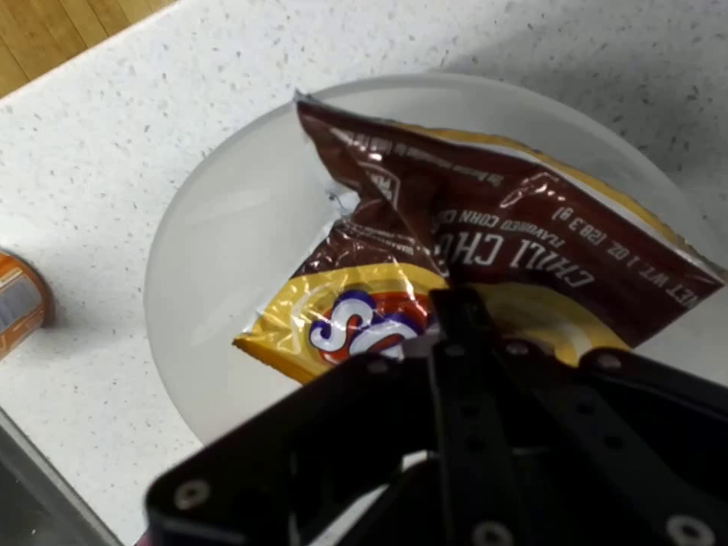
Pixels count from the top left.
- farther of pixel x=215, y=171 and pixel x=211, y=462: pixel x=215, y=171
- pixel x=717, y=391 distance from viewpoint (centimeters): 10.7
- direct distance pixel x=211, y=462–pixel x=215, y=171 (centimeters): 10.2
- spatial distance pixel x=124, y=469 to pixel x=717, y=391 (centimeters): 39.6
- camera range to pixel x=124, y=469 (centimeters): 39.9
